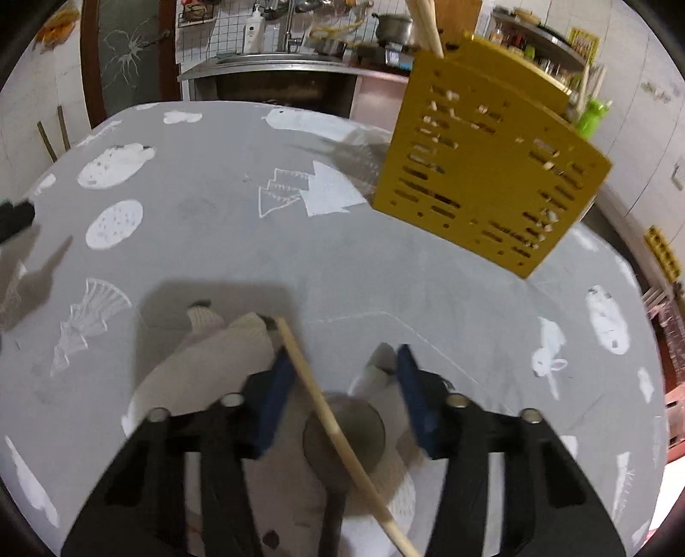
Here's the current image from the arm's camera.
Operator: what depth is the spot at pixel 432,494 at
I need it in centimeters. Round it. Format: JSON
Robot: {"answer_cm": 9}
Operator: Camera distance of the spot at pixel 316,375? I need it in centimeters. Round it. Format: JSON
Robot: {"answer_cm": 12}
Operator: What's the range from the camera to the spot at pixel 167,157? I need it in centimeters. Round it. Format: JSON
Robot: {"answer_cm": 21}
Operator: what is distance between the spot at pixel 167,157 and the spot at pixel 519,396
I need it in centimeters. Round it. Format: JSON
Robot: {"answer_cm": 37}
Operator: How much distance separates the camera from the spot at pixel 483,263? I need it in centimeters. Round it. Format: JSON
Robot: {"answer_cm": 19}
